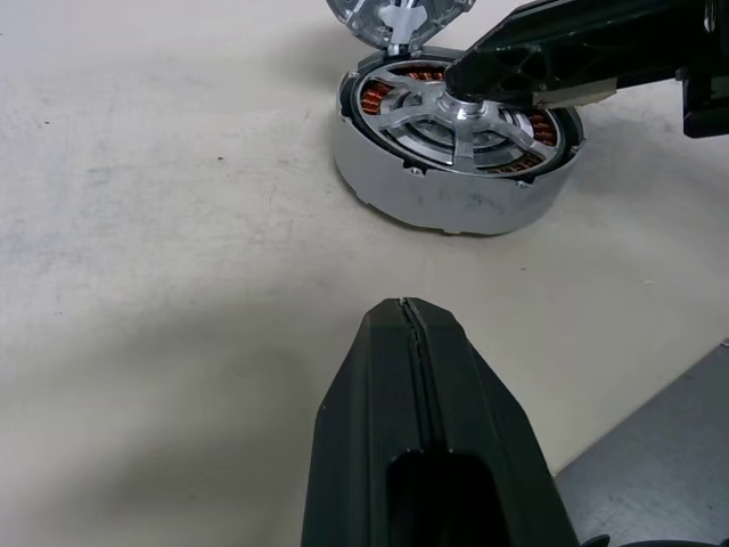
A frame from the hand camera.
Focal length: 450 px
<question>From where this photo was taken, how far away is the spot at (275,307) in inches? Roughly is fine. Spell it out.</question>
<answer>Five inches.</answer>
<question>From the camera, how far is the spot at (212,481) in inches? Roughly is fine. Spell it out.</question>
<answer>Four inches.</answer>
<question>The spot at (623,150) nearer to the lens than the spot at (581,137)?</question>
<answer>Nope.</answer>
